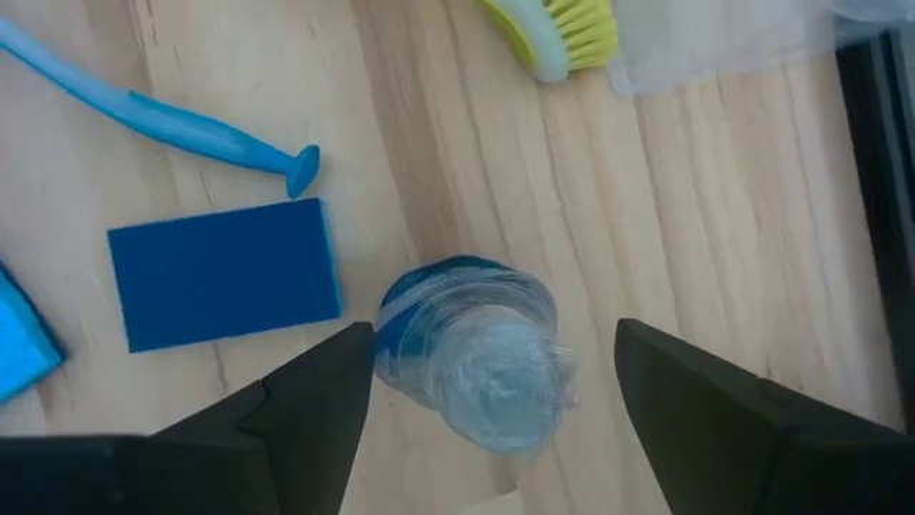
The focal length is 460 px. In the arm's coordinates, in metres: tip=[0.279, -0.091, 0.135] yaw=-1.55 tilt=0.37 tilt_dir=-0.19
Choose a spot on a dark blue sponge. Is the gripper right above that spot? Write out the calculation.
Dark blue sponge: pixel (223, 272)
Where the gripper would land: (498, 338)
Error right in the image ≈ -0.116 m
Error up in the image ≈ 0.011 m
Image right, in the arm's axes = (cos(yaw), sin(yaw)) = (cos(-1.55), sin(-1.55)) = (0.021, -1.000)
Image up, in the arm's axes = (-sin(yaw), cos(yaw)) = (1.000, 0.021)
Move = error right × image right + error up × image up = -0.116 × (0.021, -1.000) + 0.011 × (1.000, 0.021) = (0.009, 0.116) m
New position = tip + move = (0.279, -0.091) + (0.009, 0.116) = (0.288, 0.025) m
Length of the move = √(0.009² + 0.116²) = 0.116 m
Lined up (within 0.02 m)? 0.116 ≥ 0.02, so no
